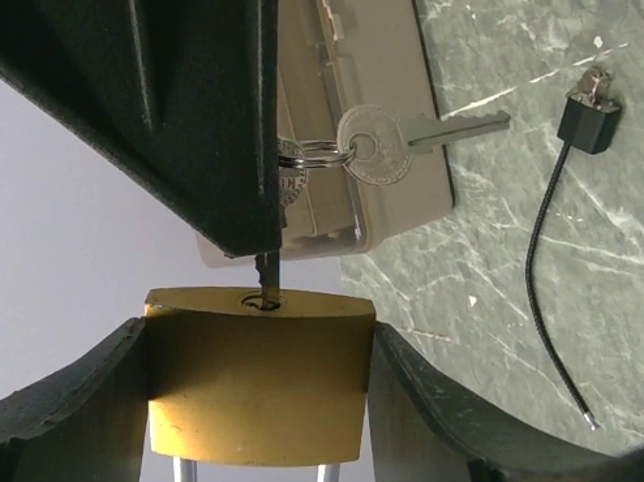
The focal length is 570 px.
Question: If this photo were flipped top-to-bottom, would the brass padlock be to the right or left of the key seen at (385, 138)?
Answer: Left.

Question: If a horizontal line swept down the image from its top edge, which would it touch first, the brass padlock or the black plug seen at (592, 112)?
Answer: The black plug.

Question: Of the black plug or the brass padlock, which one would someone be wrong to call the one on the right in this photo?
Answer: The brass padlock.

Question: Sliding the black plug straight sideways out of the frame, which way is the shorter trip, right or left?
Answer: Right.

